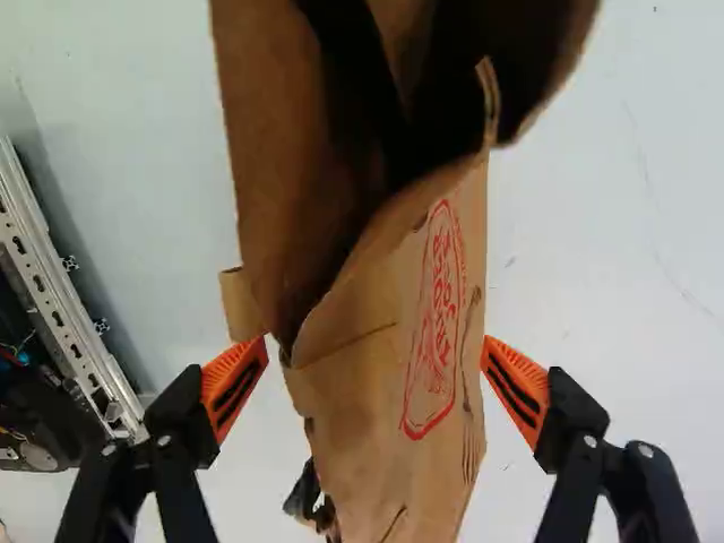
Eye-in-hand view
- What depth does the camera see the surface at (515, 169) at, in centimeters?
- Relative to the camera, the surface at (515, 169) sits at a depth of 33.1 cm.
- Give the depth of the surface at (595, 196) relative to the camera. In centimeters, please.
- The surface at (595, 196) appears at a camera distance of 33.9 cm.
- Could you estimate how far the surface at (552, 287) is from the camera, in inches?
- In camera coordinates, the surface at (552, 287) has a depth of 15.1 in.
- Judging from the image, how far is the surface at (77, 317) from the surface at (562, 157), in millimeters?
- The direct distance between the surface at (77, 317) and the surface at (562, 157) works out to 664 mm.
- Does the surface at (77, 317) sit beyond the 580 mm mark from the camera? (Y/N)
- N.
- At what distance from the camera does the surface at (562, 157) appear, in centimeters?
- The estimated depth of the surface at (562, 157) from the camera is 32.4 cm.
